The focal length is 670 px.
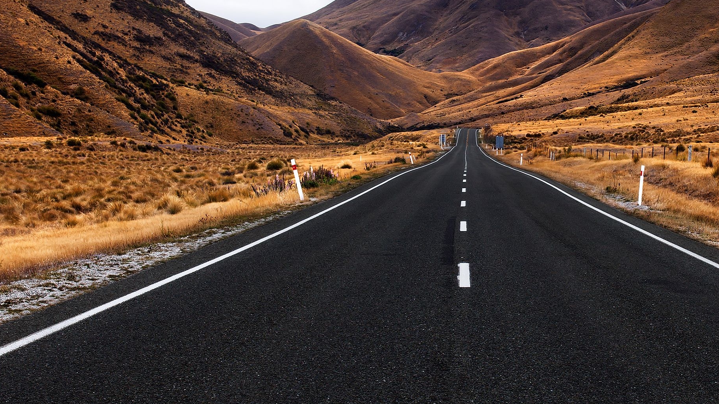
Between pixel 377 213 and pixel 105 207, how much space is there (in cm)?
1049

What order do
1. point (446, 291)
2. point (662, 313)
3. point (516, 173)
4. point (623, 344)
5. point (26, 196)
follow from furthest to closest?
point (516, 173) > point (26, 196) > point (446, 291) > point (662, 313) > point (623, 344)

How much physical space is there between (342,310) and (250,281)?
6.78 feet

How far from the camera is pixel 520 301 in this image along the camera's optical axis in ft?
24.3

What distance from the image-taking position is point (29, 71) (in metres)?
74.2

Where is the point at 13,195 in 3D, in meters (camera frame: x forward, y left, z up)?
(26.43, 12.16, 0.22)

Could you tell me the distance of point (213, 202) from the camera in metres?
22.6

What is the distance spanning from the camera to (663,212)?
16.8 meters

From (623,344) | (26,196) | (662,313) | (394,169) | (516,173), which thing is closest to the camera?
(623,344)

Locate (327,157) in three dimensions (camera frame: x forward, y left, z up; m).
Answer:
(62.63, 2.53, 4.01)

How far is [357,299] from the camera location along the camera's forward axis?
7819 millimetres

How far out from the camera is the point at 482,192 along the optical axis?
23.3 meters

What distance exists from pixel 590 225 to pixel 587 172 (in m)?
20.9

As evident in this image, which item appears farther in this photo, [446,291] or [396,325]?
[446,291]

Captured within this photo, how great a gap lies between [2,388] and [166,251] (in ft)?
22.6

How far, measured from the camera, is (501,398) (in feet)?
14.9

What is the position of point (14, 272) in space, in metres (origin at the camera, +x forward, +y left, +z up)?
(10.14, 4.65, -0.98)

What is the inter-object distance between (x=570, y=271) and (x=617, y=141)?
61777 mm

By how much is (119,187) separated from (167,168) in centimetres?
1287

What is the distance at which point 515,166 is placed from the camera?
144 feet

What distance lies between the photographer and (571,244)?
11627 mm

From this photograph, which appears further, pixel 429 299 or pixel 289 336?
pixel 429 299
